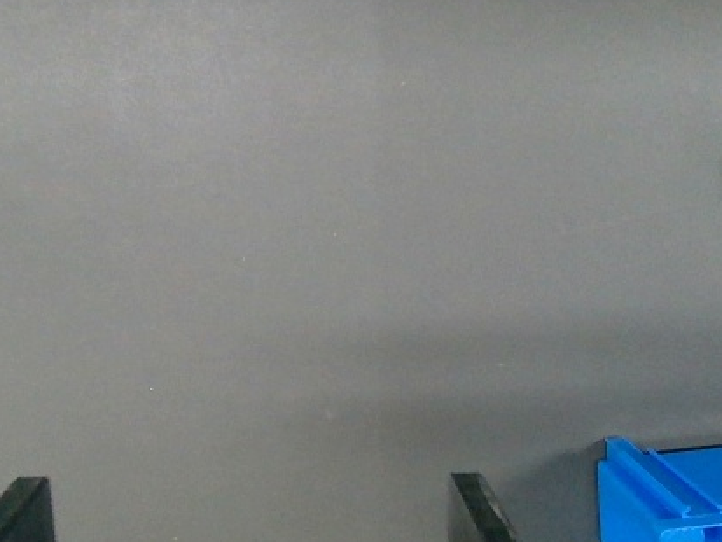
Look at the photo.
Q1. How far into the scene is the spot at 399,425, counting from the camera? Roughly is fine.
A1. 61cm

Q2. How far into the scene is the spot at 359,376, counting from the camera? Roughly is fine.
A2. 60cm

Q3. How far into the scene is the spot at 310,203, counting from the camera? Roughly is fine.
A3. 57cm

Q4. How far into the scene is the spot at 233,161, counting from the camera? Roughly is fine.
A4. 56cm

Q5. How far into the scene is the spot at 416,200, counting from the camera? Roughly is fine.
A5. 58cm

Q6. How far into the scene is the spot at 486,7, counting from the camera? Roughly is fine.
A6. 56cm

